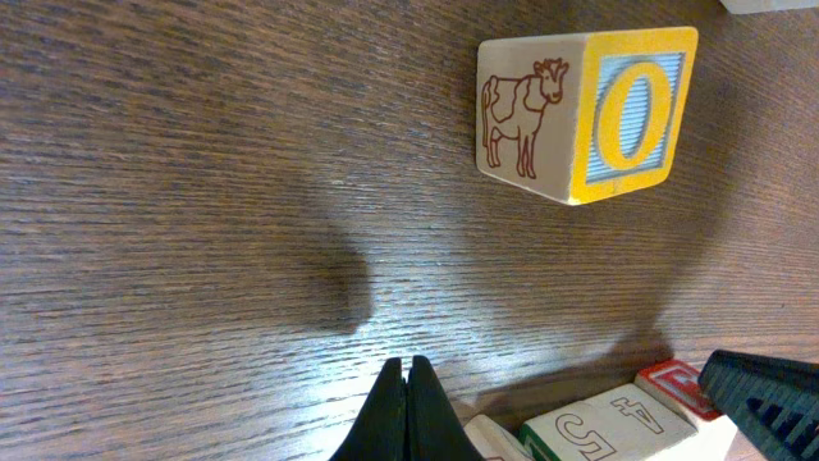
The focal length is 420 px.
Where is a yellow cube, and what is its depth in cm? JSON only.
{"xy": [581, 100], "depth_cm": 7.1}
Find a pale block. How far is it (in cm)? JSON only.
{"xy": [481, 430], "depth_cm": 13.2}
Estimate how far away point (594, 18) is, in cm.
10.6
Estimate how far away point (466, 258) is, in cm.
11.2
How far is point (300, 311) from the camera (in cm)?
9.5
